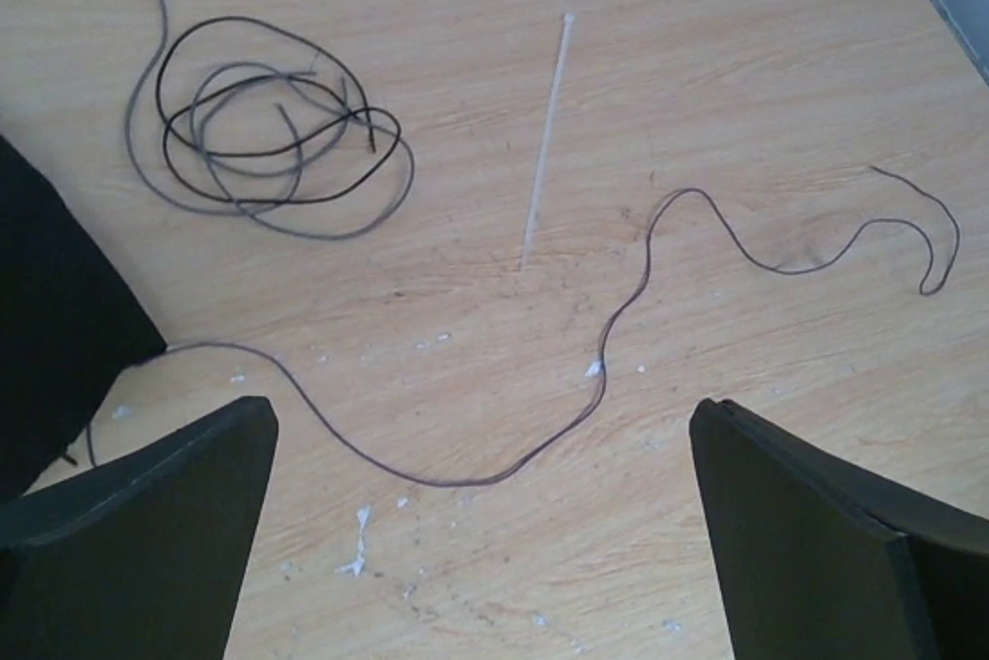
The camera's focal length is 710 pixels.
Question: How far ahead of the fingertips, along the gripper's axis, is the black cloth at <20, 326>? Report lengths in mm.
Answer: 166

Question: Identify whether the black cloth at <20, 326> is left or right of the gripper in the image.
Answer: left

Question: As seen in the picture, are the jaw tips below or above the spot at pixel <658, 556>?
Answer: above

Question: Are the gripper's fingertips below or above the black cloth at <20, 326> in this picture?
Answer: below

